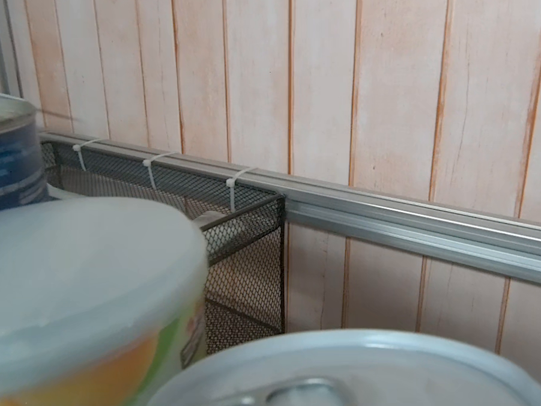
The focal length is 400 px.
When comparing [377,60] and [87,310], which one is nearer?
[87,310]

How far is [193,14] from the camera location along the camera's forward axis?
0.409m

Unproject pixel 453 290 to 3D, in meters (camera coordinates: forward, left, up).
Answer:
(0.321, -0.154, -0.070)

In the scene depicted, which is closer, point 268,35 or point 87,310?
point 87,310

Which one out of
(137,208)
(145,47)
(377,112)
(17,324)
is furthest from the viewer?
(145,47)

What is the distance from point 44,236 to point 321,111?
271 mm

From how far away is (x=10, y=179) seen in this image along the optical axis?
0.148 m

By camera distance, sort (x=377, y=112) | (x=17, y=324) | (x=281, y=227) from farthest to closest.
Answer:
(x=281, y=227) > (x=377, y=112) > (x=17, y=324)

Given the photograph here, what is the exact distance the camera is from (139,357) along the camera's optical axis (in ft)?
0.317

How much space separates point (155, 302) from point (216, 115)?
34.6 cm

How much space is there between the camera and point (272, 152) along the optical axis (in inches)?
15.70

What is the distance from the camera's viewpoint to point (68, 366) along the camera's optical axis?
0.289ft

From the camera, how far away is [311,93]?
357 mm

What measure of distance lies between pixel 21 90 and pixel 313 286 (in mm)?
464

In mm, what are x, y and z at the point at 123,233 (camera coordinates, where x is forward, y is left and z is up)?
(121, 38, -7)

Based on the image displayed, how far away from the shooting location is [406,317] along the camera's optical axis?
354mm

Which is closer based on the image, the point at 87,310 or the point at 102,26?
the point at 87,310

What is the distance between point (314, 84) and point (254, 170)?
93mm

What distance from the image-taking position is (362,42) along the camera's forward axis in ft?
1.040

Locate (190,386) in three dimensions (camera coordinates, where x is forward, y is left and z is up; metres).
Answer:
(0.096, 0.016, -0.037)

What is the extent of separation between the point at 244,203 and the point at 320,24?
6.18 inches

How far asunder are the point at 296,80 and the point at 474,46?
0.513 feet

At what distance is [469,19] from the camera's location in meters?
0.263
